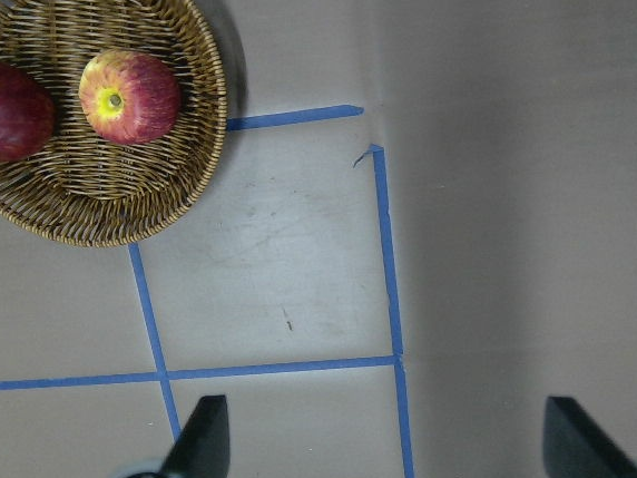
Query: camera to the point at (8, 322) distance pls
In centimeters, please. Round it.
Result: 54
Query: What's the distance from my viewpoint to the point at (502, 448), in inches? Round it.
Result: 21
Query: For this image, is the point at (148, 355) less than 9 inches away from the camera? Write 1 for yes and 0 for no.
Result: 0
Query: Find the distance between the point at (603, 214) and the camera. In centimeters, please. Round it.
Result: 44
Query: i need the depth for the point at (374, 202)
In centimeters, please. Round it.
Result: 46
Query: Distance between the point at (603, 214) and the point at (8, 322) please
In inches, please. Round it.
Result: 23
